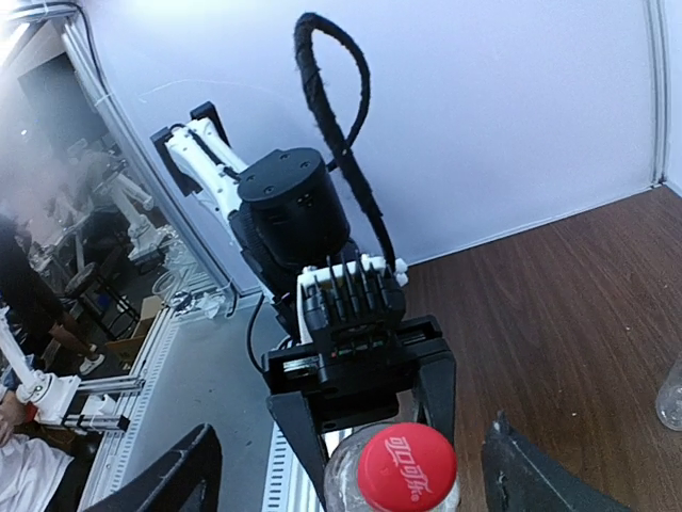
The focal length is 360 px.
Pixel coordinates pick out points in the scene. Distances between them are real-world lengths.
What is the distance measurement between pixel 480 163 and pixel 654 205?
1.224 feet

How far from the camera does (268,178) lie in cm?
20.9

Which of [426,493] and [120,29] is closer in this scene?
[426,493]

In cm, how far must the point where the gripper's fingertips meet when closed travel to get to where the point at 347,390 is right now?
8.3

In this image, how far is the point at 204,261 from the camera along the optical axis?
2.439 feet

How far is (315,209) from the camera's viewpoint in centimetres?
20.5

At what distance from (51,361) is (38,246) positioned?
3.254 feet

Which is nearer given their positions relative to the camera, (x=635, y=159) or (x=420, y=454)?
(x=420, y=454)

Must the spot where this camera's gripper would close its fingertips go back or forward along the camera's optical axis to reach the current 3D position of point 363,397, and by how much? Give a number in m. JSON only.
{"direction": "forward", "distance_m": 0.093}

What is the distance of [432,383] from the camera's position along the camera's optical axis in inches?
6.46

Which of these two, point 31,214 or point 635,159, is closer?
point 635,159

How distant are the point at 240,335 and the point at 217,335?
6.5cm

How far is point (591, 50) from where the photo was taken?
46.4cm

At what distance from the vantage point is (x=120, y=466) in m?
0.52

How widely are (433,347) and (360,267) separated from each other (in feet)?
0.25

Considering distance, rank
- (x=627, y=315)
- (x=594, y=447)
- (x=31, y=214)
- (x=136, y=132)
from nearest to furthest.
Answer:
(x=594, y=447)
(x=627, y=315)
(x=136, y=132)
(x=31, y=214)

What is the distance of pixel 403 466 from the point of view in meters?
0.09

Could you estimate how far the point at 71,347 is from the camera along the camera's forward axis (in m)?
2.17

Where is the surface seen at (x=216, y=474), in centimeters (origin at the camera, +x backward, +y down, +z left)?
(-8.8, 6.4, 3.8)

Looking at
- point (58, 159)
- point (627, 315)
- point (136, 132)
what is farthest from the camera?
point (58, 159)

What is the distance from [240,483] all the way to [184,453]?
0.48 meters

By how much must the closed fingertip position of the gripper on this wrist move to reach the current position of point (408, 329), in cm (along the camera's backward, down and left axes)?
(-9.8, -1.4, -3.2)

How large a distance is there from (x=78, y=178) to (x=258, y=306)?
10.426ft

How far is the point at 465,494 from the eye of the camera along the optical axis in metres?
0.34

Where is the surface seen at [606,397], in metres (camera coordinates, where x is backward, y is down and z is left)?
(-0.339, 0.176, -0.320)

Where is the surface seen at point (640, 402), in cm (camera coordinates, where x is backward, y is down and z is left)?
(-30.9, 17.9, -35.6)

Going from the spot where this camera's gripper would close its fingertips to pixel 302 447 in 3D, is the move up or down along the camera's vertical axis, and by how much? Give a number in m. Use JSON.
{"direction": "down", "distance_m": 0.035}
